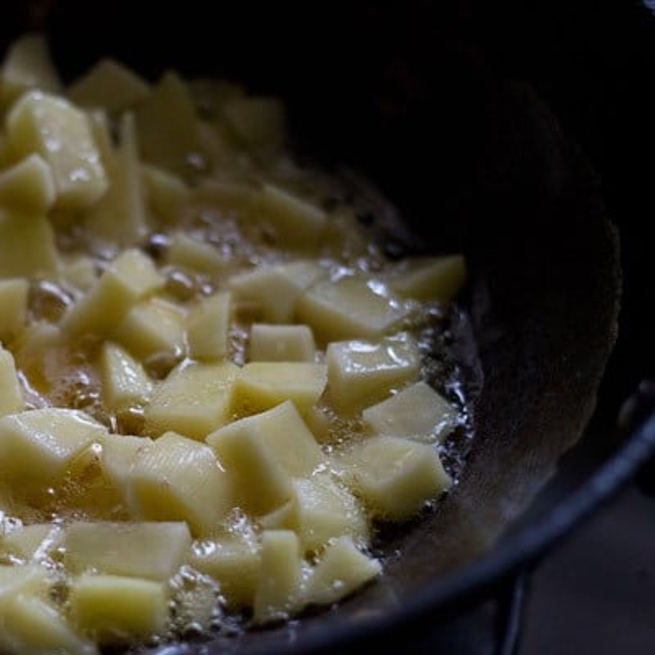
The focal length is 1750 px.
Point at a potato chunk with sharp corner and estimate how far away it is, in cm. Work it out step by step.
Location: (126, 547)
Opposite edges: (66, 547), (187, 547)
Span in the image = 187 - 66 = 121 px
Actual span ~ 2.5 cm
Distance = focal length * actual span / span in the image = 1750 * 2.5 / 121 = 36.2 cm
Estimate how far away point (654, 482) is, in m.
0.33
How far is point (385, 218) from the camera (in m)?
0.46
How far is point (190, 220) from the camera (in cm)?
46.1
